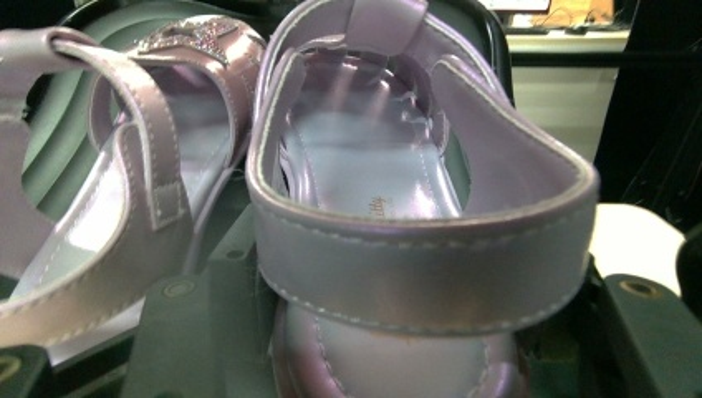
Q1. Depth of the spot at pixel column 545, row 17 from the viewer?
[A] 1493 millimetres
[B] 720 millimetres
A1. [A]

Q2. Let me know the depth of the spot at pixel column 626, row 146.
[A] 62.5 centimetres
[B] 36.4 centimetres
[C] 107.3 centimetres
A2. [C]

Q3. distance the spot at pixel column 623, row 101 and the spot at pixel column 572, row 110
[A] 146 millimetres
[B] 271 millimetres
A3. [A]

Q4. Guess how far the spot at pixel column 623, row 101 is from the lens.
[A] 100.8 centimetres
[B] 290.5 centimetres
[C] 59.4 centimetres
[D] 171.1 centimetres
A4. [A]

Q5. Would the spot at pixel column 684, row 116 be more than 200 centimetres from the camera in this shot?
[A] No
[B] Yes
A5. [A]

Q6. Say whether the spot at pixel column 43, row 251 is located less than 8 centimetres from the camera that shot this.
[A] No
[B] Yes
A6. [A]

